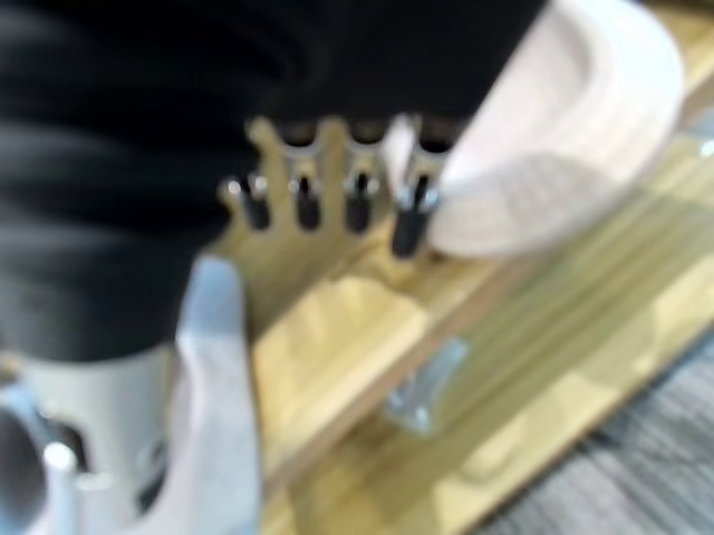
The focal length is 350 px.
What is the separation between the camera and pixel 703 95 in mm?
140

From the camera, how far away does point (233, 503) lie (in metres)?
0.14

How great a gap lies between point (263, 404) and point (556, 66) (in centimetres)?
20.7

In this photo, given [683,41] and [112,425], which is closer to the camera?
[112,425]

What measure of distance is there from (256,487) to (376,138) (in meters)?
0.15

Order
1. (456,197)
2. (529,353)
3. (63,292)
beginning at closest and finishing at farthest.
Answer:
(63,292) < (456,197) < (529,353)

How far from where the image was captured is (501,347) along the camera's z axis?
370 millimetres

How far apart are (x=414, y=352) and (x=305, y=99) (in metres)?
0.11

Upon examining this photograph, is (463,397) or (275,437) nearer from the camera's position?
(275,437)

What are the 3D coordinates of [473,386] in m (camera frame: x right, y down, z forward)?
(0.140, 0.107, 0.370)

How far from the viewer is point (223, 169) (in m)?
0.06

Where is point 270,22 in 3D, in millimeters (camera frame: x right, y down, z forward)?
(-10, -37, 50)

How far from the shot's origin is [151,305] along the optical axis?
0.227 ft

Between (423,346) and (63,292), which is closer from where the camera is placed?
(63,292)

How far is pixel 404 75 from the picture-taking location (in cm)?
6.9

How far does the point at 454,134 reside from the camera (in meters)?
0.09

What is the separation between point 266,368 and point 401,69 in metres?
0.16

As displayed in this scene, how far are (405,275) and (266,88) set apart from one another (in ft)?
0.39

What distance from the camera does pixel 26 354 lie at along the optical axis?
66 millimetres

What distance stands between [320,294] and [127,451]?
11.3cm

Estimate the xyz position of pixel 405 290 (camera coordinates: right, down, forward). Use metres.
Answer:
(0.030, 0.003, 0.162)

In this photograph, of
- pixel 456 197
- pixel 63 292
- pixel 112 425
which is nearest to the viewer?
pixel 63 292

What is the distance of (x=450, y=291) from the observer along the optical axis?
0.491 feet
